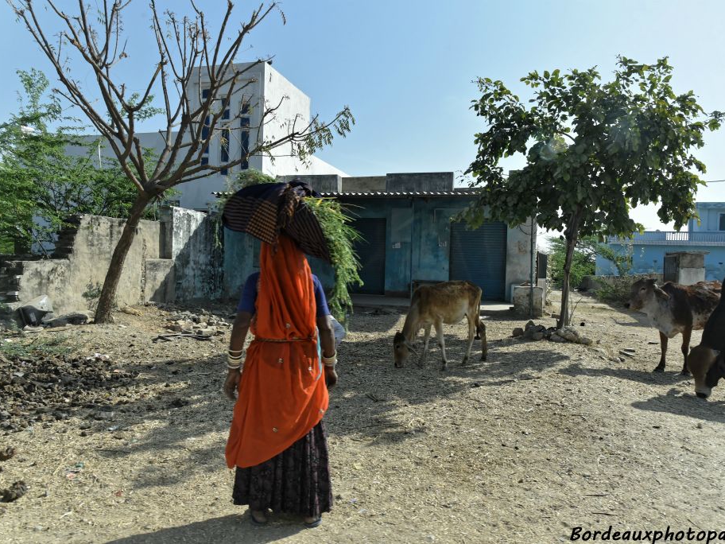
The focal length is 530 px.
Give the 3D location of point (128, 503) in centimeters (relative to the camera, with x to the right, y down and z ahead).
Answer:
(-150, 148, 343)

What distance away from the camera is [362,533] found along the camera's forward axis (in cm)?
305

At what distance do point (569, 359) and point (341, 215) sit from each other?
4185 millimetres

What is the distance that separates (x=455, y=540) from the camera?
9.80 feet

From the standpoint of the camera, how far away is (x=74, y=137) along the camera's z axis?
44.4 feet

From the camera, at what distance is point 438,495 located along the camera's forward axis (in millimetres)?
3571

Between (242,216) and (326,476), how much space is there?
5.23 feet

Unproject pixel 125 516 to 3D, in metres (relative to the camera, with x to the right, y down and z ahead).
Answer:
(-1.44, 1.48, 3.24)

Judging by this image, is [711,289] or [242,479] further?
[711,289]

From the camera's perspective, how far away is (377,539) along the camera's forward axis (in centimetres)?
299

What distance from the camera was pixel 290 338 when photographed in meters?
3.01

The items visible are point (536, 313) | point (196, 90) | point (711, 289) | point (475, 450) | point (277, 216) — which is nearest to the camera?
point (277, 216)

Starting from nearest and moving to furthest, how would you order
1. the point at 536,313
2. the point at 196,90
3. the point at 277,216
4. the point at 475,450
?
the point at 277,216 → the point at 475,450 → the point at 536,313 → the point at 196,90

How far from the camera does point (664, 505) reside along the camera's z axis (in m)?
3.41

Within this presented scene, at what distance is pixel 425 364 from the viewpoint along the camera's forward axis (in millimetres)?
7496

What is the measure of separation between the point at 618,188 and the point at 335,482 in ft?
23.7

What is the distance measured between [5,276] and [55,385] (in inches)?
158

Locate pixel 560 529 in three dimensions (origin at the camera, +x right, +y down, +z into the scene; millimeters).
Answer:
(1165, 1516, 3105)

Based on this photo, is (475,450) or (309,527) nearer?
(309,527)

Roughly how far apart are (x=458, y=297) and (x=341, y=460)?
149 inches

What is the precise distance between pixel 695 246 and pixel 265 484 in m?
38.0

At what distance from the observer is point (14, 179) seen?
36.5ft

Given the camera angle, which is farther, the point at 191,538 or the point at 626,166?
the point at 626,166
